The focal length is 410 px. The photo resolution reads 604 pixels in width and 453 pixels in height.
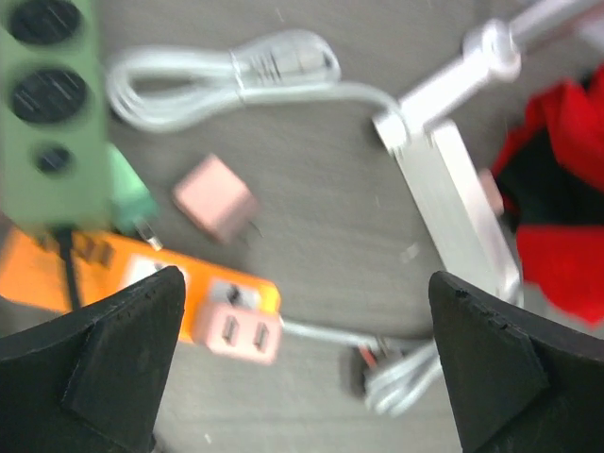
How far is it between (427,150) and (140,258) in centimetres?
23.6

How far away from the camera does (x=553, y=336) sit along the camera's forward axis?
0.08m

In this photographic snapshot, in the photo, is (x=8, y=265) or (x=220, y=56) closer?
(x=8, y=265)

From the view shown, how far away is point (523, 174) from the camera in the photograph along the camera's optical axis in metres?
0.40

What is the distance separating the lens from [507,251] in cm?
34.5

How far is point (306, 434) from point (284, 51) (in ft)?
0.94

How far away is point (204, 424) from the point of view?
27.8 cm

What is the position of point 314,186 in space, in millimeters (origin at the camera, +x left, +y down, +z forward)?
(-11, -32, 332)

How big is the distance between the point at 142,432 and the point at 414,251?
296 mm

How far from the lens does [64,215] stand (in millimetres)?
194

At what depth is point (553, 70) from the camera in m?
0.48

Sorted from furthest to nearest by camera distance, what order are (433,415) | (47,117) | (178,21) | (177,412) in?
(433,415) → (178,21) → (177,412) → (47,117)

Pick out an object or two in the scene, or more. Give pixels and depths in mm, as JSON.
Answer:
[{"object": "green power strip", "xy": [44, 105], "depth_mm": 199}, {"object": "orange power strip", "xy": [35, 274], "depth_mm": 221}, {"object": "white power strip", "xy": [460, 198], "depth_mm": 332}, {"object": "pink plug", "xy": [239, 330], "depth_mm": 221}]

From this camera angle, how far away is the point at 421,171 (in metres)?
0.35

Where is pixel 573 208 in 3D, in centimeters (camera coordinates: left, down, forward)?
(-25.8, -1.7, 37.8)

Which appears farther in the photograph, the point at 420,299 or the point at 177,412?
the point at 420,299

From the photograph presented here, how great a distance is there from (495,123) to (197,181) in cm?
32.9

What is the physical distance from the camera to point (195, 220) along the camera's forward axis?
0.27m
